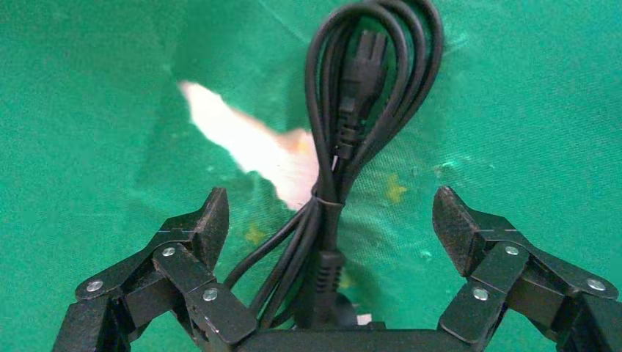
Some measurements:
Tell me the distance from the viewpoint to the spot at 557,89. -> 17.7 centimeters
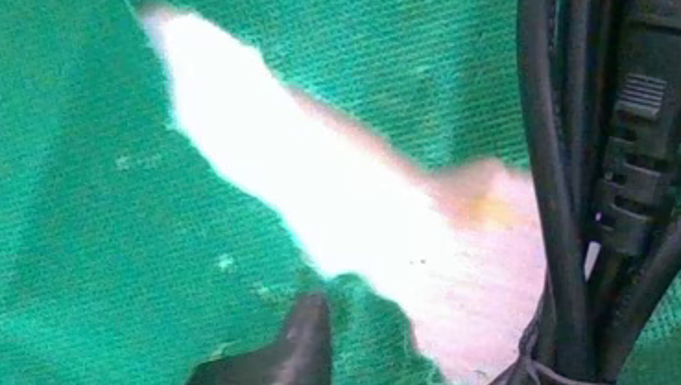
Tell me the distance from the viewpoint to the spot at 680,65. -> 11.3 centimeters
